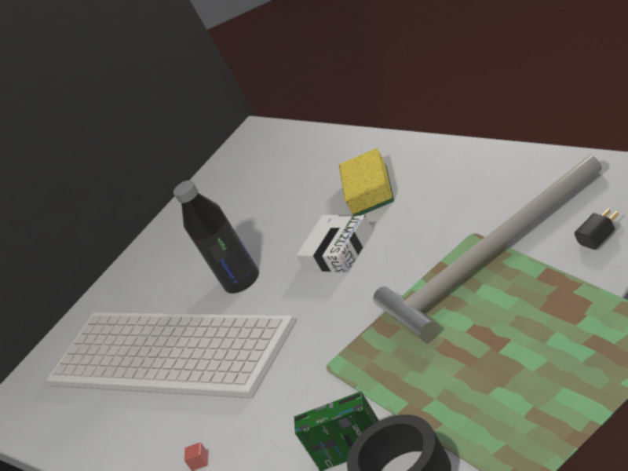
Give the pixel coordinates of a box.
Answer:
(334, 429)

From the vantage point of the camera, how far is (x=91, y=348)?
1.900 m

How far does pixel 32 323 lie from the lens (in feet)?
6.523

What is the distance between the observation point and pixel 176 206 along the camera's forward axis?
83.52 inches

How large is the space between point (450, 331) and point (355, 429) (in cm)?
19.2

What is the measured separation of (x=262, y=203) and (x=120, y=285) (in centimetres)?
24.2

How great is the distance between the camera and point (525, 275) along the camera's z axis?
1644 millimetres

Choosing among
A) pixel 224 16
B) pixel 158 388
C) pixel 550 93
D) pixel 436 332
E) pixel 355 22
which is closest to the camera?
pixel 436 332

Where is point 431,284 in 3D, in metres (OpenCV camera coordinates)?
(0.143, 0.060, 1.666)

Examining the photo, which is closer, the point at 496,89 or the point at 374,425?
the point at 374,425

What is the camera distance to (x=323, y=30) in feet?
12.291

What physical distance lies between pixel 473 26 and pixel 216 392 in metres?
1.909

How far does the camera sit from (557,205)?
67.74 inches

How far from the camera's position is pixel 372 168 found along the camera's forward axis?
1900 millimetres

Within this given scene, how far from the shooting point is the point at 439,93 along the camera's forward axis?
127.89 inches

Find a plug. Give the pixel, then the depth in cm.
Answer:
(596, 230), 161.8 cm

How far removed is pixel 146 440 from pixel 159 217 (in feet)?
1.601

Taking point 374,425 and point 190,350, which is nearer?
point 374,425

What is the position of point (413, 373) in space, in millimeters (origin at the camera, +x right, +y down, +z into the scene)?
(116, 161, 1600)
